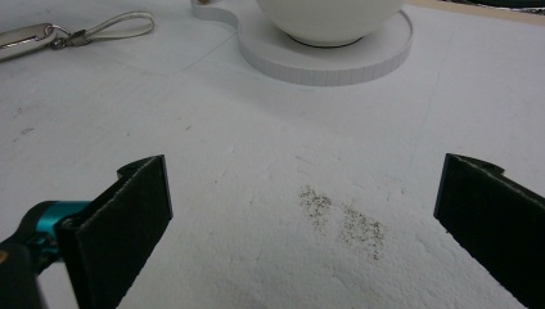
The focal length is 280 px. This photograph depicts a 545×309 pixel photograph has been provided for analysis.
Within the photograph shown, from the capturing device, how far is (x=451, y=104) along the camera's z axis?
0.21 m

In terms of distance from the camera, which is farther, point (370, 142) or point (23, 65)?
point (23, 65)

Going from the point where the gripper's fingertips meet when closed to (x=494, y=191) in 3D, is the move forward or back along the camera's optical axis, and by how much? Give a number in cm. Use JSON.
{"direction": "back", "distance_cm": 4.0}

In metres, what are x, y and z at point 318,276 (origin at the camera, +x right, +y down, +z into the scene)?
(0.022, 0.058, 0.133)

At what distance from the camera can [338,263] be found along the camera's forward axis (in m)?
0.14

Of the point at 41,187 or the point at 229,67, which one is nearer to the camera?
the point at 41,187

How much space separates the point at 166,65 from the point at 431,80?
0.23 meters

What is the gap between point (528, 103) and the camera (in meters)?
0.20

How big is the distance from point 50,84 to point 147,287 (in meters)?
0.23

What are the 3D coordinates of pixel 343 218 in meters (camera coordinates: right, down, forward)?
(0.039, 0.035, 0.152)

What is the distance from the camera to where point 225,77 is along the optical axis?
245 mm

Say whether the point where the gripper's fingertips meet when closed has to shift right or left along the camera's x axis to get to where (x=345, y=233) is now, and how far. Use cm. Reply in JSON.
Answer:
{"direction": "right", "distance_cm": 2.9}

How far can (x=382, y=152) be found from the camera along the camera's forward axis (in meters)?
0.18

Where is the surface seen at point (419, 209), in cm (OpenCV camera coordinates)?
(8.1, 3.0, 15.3)

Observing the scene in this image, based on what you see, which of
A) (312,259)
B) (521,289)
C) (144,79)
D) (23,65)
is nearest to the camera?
(521,289)

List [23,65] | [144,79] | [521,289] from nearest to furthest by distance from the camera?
[521,289], [144,79], [23,65]

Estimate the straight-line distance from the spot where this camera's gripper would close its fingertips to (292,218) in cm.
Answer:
5.0

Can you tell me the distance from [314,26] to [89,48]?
0.24m

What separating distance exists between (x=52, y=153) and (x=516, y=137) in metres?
0.32

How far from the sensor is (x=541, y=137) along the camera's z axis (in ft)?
0.60

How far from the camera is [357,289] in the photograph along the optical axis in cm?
12.9

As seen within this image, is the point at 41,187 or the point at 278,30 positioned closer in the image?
the point at 41,187

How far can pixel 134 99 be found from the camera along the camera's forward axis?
231mm

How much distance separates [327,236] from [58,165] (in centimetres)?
18.2

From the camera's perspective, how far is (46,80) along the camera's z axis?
0.26 metres

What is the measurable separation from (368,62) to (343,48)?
0.093 feet

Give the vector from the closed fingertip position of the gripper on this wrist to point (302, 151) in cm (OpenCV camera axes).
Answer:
(1.1, -0.8, 7.3)
